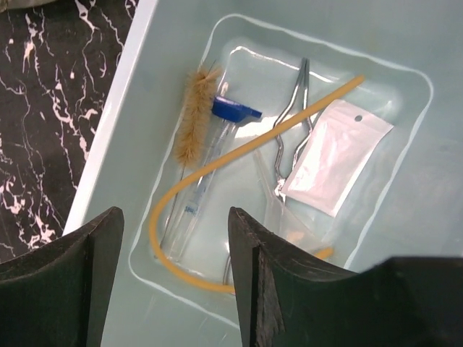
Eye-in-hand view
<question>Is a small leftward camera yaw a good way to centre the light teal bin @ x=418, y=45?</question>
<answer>No</answer>
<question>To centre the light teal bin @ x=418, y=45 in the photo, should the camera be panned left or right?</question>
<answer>Right</answer>
